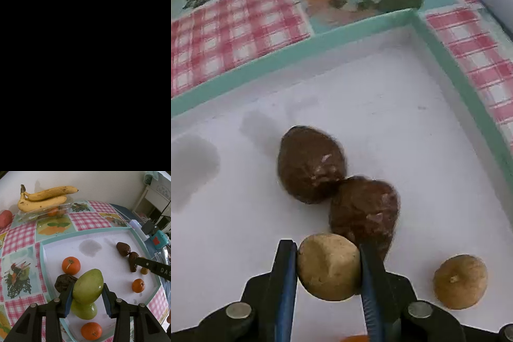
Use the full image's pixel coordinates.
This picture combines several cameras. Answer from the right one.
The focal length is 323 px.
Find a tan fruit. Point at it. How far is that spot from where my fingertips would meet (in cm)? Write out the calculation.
Where the fingertips would meet: pixel (326, 255), depth ≈ 12.9 cm
Tan fruit: pixel (328, 267), depth ≈ 10.2 cm
Ahead = object depth - fingertip depth = 10.2 - 12.9 = -2.7 cm
Right of the fingertips ≈ 0.0 cm
Down from the fingertips ≈ -0.4 cm
Total distance = √(ahead² + right² + down²) = √((-2.7)² + 0.0² + (-0.4)²) = 2.7 cm
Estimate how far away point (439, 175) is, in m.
0.168
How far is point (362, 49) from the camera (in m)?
0.194
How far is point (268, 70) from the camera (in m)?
0.187
